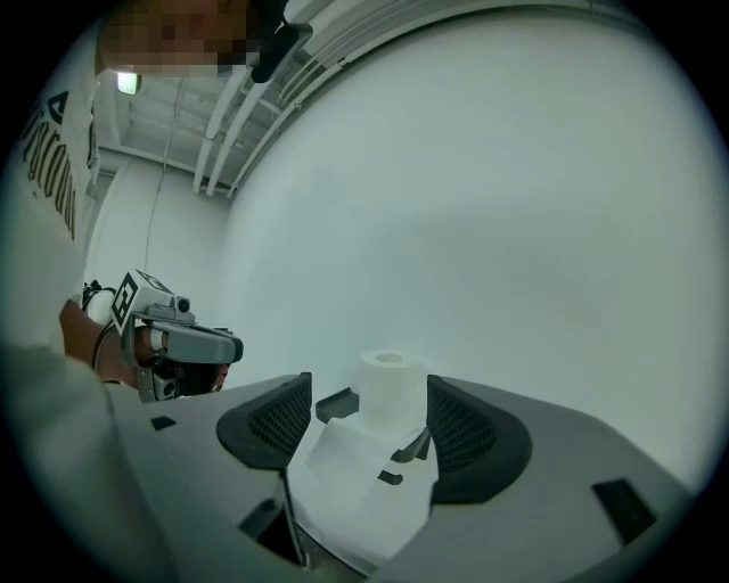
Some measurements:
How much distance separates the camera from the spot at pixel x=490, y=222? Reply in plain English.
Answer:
The spot at pixel x=490, y=222 lies at roughly 21.9 centimeters from the camera.
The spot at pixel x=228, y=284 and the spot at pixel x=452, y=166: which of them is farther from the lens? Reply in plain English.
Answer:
Comparing how far the spot at pixel x=228, y=284 and the spot at pixel x=452, y=166 are from the camera, the farther is the spot at pixel x=228, y=284.
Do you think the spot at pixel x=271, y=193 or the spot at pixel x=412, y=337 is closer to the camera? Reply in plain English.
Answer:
Looking at the spot at pixel x=271, y=193 and the spot at pixel x=412, y=337, what sits nearer the lens is the spot at pixel x=412, y=337.
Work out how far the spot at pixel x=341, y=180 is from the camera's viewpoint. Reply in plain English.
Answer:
The estimated depth of the spot at pixel x=341, y=180 from the camera is 43.9 centimeters.
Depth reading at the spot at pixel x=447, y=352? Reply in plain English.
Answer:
The scene depth at the spot at pixel x=447, y=352 is 23.7 centimeters.
